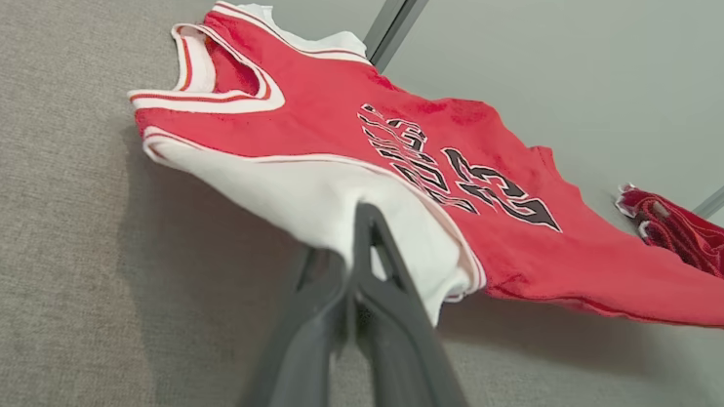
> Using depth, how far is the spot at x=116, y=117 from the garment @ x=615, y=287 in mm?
About 301 mm
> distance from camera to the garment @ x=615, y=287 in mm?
About 285 mm
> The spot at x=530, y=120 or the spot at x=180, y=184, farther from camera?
The spot at x=530, y=120
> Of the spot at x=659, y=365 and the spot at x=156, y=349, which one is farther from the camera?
The spot at x=659, y=365
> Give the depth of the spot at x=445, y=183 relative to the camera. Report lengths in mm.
About 323 mm
